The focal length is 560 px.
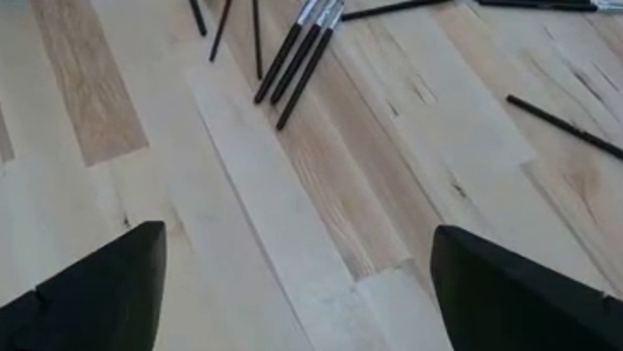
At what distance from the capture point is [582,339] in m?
0.07

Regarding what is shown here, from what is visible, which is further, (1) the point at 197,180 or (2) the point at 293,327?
(1) the point at 197,180

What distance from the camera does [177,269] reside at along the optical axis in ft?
1.16

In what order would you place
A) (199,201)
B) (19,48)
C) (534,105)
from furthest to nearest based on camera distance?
1. (534,105)
2. (19,48)
3. (199,201)

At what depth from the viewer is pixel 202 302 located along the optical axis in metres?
0.35

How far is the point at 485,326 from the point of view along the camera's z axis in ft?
0.30

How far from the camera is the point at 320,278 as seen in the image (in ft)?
1.21

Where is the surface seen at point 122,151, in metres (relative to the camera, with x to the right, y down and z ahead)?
(-0.135, -0.017, 0.385)

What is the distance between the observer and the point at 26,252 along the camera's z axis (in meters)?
0.34

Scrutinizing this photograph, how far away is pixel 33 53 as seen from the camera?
0.41m

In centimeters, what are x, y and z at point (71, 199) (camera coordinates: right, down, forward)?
(-16.3, 1.6, 36.3)

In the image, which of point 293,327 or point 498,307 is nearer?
point 498,307

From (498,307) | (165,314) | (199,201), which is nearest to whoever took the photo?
(498,307)

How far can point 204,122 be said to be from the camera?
40.7cm

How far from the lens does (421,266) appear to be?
382 millimetres

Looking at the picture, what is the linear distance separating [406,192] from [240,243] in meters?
0.12

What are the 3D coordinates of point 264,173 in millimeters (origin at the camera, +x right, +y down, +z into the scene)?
(-34, -1, 395)

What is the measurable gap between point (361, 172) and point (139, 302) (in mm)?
327

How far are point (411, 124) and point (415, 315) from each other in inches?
5.70

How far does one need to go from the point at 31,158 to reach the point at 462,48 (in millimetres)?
350

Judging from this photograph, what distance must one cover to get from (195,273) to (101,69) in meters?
0.18

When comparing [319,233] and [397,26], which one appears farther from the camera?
[397,26]

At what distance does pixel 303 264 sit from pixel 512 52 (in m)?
0.26
